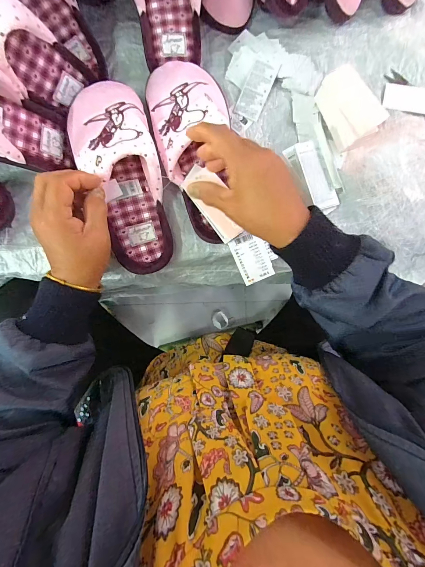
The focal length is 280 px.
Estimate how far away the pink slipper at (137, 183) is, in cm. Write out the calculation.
Edge pixels: (94, 83), (151, 274)
Actual size across the line of sight ≈ 23.6 cm
Apparent size = √((151 - 94)² + (274 - 83)²) = 199 px
Distance from the camera = focal length × actual size / apparent size = 280 × 23.6 / 199 = 33.2 cm
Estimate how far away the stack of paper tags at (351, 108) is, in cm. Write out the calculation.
Edge pixels: (329, 73), (368, 135)
Actual size across the line of sight ≈ 10.7 cm
Apparent size = √((368 - 329)² + (135 - 73)²) = 73 px
Distance from the camera = focal length × actual size / apparent size = 280 × 10.7 / 73 = 41.0 cm
